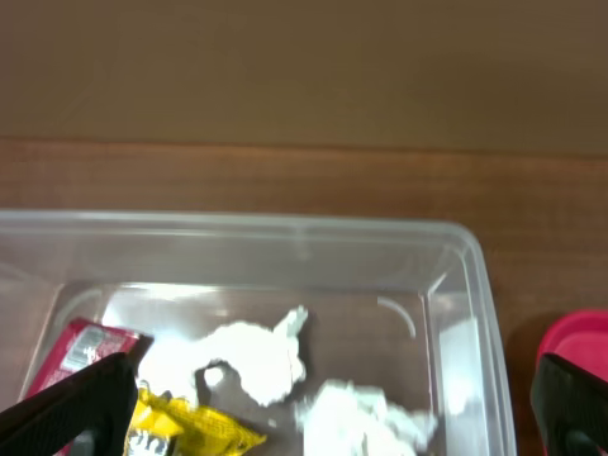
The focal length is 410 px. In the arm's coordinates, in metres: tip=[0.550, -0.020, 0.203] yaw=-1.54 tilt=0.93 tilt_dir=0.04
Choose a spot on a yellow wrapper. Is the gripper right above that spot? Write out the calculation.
Yellow wrapper: pixel (212, 436)
Spot straight below the gripper: (337, 415)
Error right in the image ≈ -0.080 m
Error up in the image ≈ -0.013 m
Image right, in the arm's axes = (cos(yaw), sin(yaw)) = (cos(-1.54), sin(-1.54)) = (0.031, -1.000)
Image up, in the arm's axes = (-sin(yaw), cos(yaw)) = (1.000, 0.031)
Move = error right × image right + error up × image up = -0.080 × (0.031, -1.000) + (-0.013) × (1.000, 0.031) = (-0.015, 0.080) m
Goal = tip + move = (0.550, -0.020) + (-0.015, 0.080) = (0.535, 0.060) m
Length of the move = √((-0.015)² + 0.080²) = 0.081 m
Lined up (within 0.02 m)? 0.081 ≥ 0.02, so no
